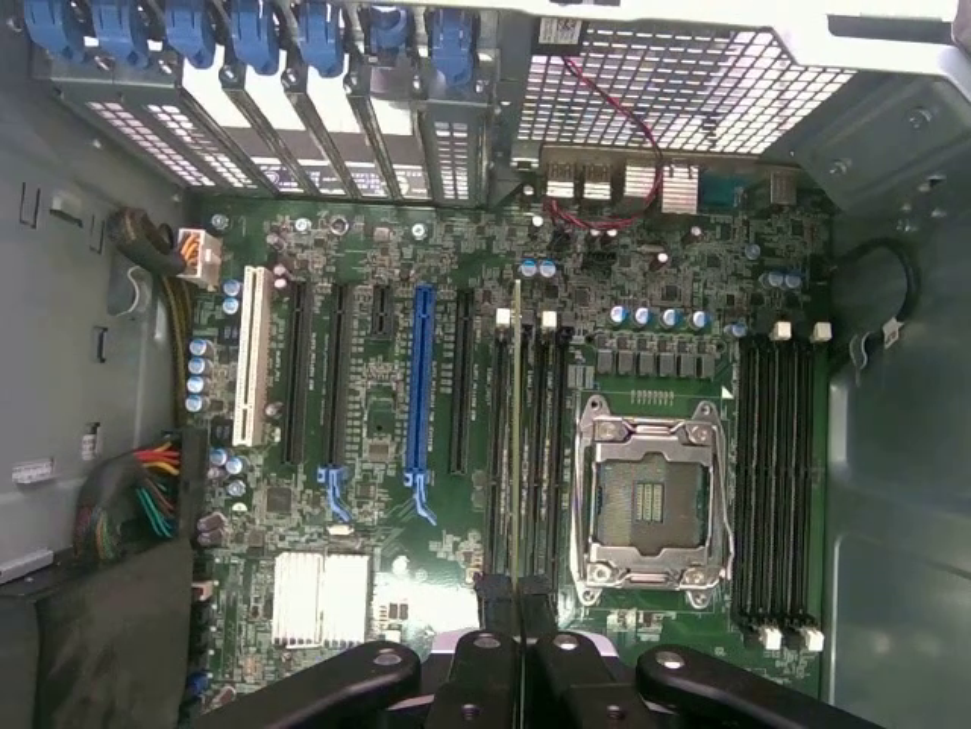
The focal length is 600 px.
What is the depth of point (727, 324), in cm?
30.1
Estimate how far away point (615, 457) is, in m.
0.291
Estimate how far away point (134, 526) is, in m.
0.250
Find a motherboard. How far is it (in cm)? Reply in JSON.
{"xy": [443, 398], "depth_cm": 29.6}
